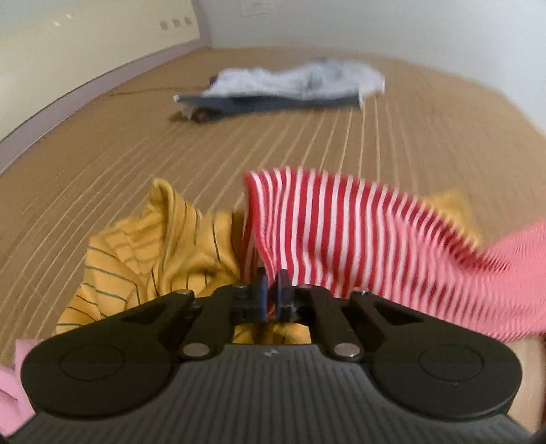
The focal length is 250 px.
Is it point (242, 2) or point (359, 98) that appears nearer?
point (359, 98)

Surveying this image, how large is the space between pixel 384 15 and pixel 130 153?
1.516 meters

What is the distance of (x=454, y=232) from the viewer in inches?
7.69

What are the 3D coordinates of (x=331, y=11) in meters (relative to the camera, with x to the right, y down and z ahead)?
(0.345, -1.250, 1.107)

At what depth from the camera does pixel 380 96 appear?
1.893 ft

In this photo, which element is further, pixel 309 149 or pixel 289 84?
pixel 289 84

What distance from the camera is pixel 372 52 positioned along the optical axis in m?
1.183

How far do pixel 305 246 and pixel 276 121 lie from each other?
13.70 inches

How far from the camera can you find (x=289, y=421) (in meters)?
0.041

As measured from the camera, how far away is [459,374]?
44 millimetres

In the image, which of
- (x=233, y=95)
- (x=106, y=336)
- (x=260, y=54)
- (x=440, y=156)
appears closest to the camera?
(x=106, y=336)

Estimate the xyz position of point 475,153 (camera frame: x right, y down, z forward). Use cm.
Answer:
(41.8, -14.1, 39.2)

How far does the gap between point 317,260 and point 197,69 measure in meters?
1.009

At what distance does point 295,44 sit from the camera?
4.426ft

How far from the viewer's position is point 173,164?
0.377 meters

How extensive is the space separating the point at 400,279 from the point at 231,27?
1.848 m

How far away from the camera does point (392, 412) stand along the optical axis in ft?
0.130
